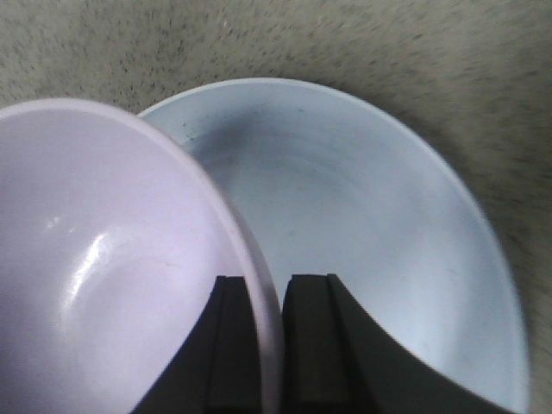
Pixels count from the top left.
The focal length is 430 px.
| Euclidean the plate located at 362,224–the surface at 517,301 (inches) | 2.8 |
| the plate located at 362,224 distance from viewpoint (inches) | 7.9 |
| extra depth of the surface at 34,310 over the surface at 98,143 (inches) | 1.1 |
